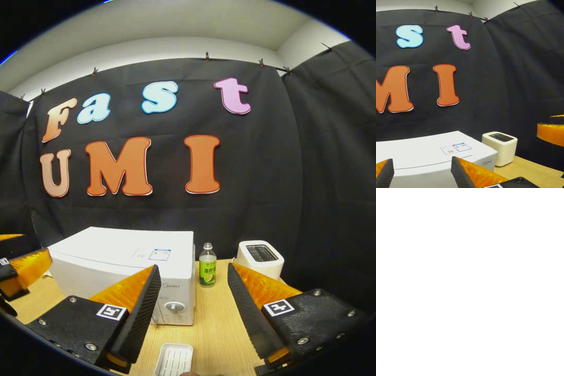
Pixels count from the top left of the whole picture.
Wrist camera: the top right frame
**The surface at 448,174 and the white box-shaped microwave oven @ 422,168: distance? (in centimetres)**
around 6.5 centimetres

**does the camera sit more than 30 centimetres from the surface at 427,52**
yes

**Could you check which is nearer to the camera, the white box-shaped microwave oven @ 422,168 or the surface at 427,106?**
the white box-shaped microwave oven @ 422,168

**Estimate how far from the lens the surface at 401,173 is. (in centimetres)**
around 18.4 centimetres

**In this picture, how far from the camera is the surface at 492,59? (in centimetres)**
around 105.9 centimetres

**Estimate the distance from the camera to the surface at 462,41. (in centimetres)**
around 92.6 centimetres

